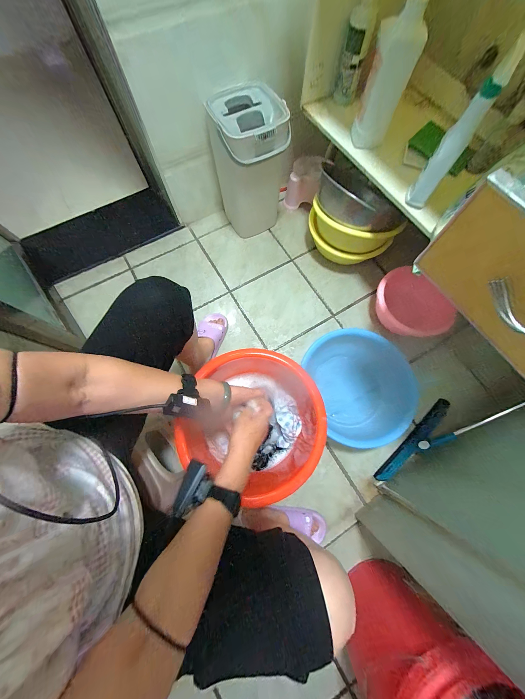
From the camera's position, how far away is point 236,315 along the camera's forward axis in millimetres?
885

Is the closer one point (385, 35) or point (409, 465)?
point (385, 35)

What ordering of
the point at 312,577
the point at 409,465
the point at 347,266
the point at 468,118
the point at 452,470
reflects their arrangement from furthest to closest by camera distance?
the point at 347,266 > the point at 409,465 > the point at 452,470 > the point at 468,118 > the point at 312,577

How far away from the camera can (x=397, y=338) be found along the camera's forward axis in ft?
2.843

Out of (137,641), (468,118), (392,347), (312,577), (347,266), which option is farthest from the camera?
(347,266)

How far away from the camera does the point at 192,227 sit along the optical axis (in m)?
0.980

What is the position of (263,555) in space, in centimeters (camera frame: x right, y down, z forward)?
(0.1, 31.9, 35.4)

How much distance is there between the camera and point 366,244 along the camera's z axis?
0.833 m

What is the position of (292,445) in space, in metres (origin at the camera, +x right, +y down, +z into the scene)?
(0.080, 0.260, 0.616)

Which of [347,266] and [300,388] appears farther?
[347,266]

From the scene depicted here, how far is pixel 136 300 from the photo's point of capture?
405 millimetres

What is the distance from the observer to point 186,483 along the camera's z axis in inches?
13.25

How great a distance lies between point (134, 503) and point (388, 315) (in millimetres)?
868

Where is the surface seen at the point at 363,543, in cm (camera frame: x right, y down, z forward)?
(30.9, 59.4, 70.0)

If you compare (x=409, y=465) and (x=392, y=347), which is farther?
(x=392, y=347)

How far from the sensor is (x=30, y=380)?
0.254 m

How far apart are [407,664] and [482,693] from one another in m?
0.172

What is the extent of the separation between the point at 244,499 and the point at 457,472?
55.4 cm

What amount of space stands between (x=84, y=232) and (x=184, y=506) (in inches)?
48.35

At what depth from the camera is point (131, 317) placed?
0.412 m

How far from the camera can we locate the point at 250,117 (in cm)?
67.5

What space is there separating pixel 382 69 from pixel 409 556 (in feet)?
3.461

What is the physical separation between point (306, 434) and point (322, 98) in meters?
0.993
